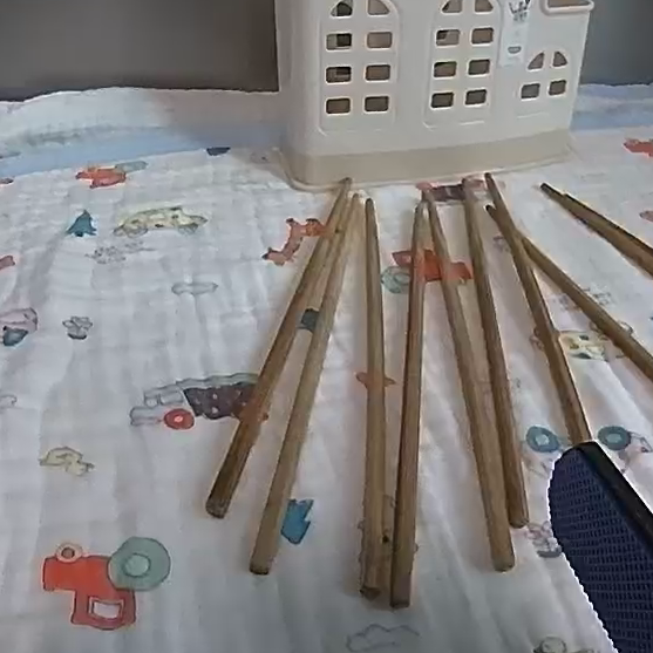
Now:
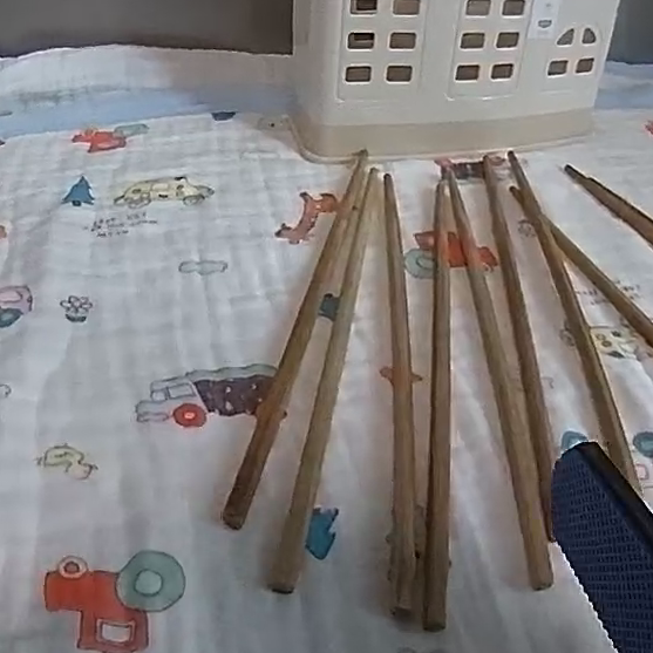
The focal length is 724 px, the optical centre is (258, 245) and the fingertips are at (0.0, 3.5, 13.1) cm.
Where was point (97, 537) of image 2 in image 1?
[93, 528]
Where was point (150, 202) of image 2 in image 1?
[147, 231]
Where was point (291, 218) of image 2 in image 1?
[277, 242]
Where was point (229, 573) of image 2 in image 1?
[213, 558]
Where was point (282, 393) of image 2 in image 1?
[263, 397]
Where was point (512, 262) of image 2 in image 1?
[485, 274]
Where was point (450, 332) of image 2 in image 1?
[423, 340]
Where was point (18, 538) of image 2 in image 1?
[21, 530]
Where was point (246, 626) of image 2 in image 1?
[227, 605]
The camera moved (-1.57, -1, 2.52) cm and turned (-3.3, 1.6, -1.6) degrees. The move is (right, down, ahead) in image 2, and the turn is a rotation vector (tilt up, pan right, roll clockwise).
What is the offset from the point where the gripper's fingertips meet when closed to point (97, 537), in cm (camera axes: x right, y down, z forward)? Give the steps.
Match in image 1: (93, 528)
Lens distortion: large, but it mostly cancels out here
Without the rotation = (93, 528) rotated by (3.3, -1.6, 1.6) degrees = (68, 478)
Parallax in y = 478 - 537 = -59 px
Pixels from centre = 478 - 245 = 233 px
Depth = (focal length * move down - pixels from centre * move ahead) / parallax = (724 * (-1) - 233 * 2.52) / (-59) = (-724 - 587.16) / (-59) = -1311.16 / (-59) = 22.2 cm
Right of the camera: about -5.3 cm
Down from the camera: about 9.7 cm
Offset = (right, down, depth) - fingertips = (-5.3, 9.7, 22.2) - (0.0, 3.5, 13.1) = (-5.3, 6.2, 9.1) cm
Between the fingers? no
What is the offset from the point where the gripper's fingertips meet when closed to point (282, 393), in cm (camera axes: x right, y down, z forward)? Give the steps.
Match in image 1: (263, 397)
Lens distortion: small
Without the rotation = (263, 397) rotated by (3.3, -1.6, 1.6) degrees = (239, 354)
Parallax in x = 239 - 282 = -43 px
Pixels from centre = 239 - 258 = -19 px
Depth = (focal length * move right - pixels from centre * move ahead) / parallax = (724 * (-1.57) - (-19) * 2.52) / (-43) = (-1136.68 - (-47.88)) / (-43) = -1088.8 / (-43) = 25.3 cm
Right of the camera = (x - centre x) * depth / focal length = (282 - 258) * 25.3 / 724 = 0.8 cm
Down from the camera = (y - centre y) * depth / focal length = (393 - 245) * 25.3 / 724 = 5.2 cm
Offset = (right, down, depth) - fingertips = (0.8, 5.2, 25.3) - (0.0, 3.5, 13.1) = (0.8, 1.7, 12.2) cm
Between the fingers? no
